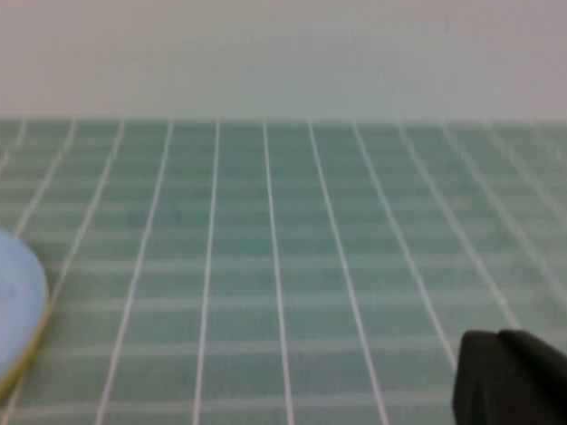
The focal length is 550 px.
3D distance between point (x=341, y=399) and point (x=81, y=131): 13 inches
point (x=81, y=131)/point (x=368, y=272) closer to camera: point (x=368, y=272)
viewer distance to point (x=33, y=176): 17 inches
closer to viewer point (x=341, y=399) vs point (x=404, y=85): point (x=341, y=399)
lens-to-point (x=369, y=119) distance: 21 inches
camera range to point (x=362, y=112): 20 inches
